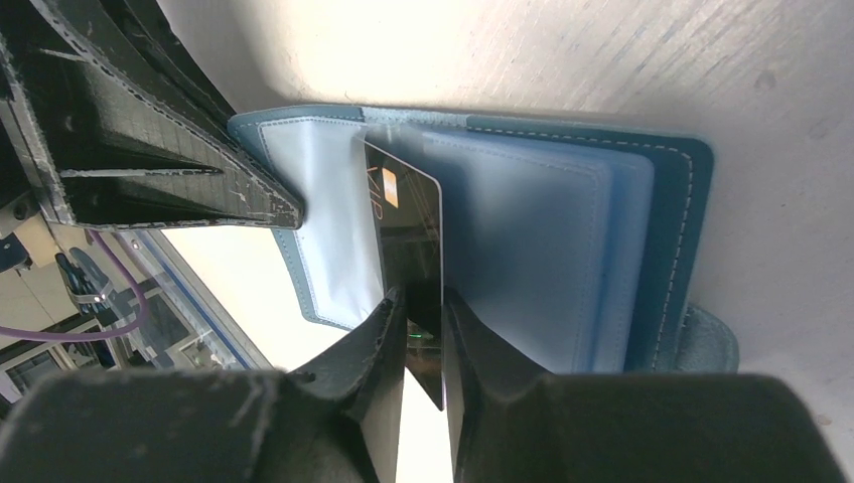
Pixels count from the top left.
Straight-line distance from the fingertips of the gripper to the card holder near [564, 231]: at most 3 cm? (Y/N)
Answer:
N
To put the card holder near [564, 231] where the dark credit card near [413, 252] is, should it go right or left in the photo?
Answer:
left
